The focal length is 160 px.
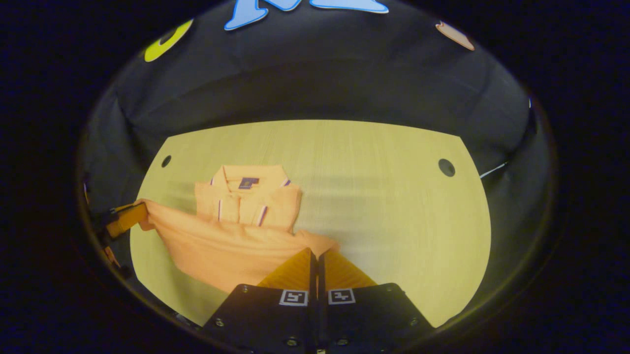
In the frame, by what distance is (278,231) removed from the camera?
10.08 inches

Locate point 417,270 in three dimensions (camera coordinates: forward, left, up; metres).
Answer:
(0.208, -0.193, -0.192)

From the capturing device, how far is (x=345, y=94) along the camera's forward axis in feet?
1.125

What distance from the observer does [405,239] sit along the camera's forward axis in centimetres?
24.8

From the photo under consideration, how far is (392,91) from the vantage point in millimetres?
307

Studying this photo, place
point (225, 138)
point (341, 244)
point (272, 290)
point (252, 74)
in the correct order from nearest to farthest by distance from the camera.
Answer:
1. point (272, 290)
2. point (341, 244)
3. point (252, 74)
4. point (225, 138)

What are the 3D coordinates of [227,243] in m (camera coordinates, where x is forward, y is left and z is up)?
(0.236, 0.161, -0.129)

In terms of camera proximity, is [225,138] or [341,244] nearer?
[341,244]

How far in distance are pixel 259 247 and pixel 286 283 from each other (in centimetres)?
18.4

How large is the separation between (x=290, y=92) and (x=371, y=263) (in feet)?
1.563

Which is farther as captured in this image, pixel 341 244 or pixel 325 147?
pixel 325 147

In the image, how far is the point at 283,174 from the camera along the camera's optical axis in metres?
0.346

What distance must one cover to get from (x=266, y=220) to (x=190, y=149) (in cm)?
45.8

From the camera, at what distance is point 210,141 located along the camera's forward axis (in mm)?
448

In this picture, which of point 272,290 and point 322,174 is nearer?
point 272,290

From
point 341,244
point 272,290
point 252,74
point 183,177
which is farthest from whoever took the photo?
point 183,177

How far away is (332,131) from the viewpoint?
0.423 metres

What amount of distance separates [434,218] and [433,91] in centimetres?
36.6

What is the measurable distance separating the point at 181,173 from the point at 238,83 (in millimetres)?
365

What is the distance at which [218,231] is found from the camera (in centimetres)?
24.5

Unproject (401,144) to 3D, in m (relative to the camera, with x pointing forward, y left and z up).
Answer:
(0.383, -0.238, 0.116)

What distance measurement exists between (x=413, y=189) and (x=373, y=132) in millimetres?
215

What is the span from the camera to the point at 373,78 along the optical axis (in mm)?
285
